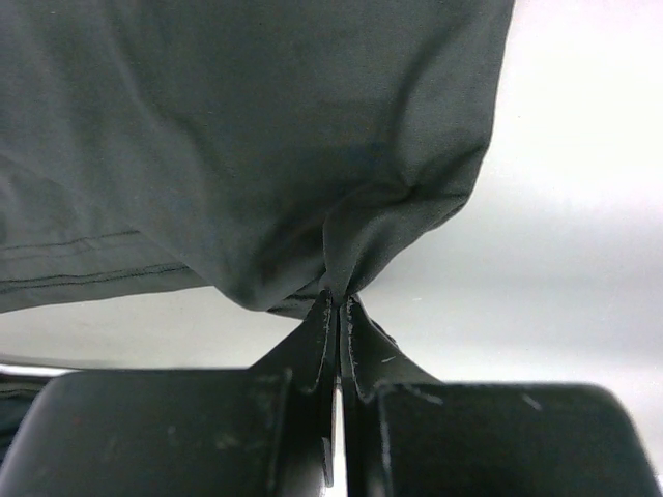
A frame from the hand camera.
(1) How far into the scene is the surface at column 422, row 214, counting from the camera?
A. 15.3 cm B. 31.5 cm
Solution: A.
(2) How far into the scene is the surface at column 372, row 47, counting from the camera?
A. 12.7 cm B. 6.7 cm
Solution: A.
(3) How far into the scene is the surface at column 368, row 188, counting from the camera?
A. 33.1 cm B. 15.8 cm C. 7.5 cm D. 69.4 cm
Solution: B.
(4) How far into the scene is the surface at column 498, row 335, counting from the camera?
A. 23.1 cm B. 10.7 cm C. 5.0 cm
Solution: A.
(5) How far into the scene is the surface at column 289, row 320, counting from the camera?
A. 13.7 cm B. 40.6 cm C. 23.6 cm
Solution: C.
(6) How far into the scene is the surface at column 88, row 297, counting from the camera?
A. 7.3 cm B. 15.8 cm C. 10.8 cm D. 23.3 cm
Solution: D.
